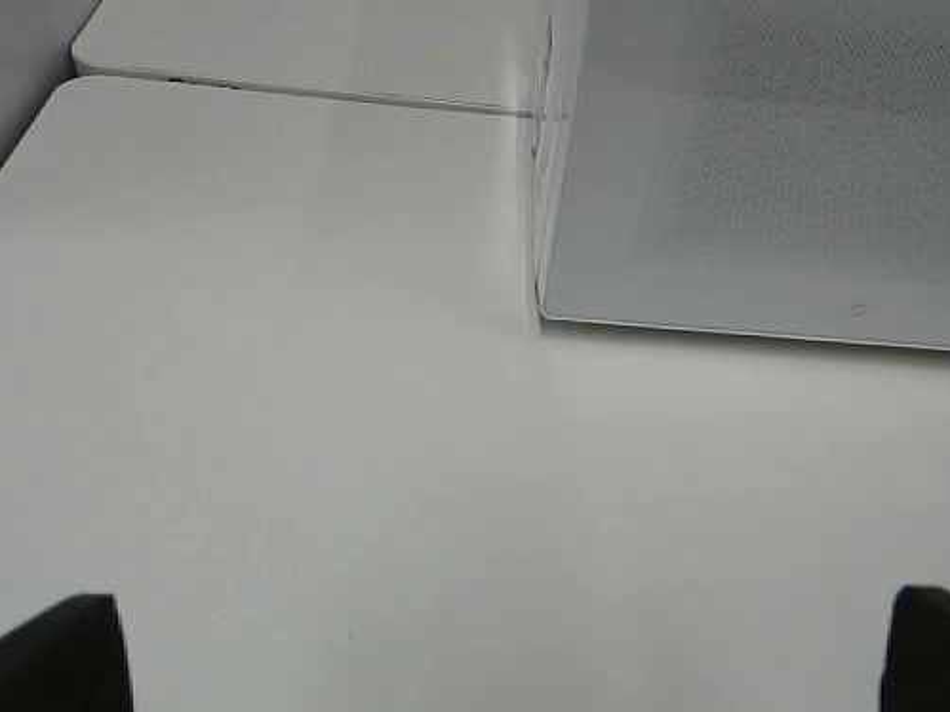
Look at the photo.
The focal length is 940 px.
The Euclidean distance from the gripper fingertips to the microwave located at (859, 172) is 363 mm.
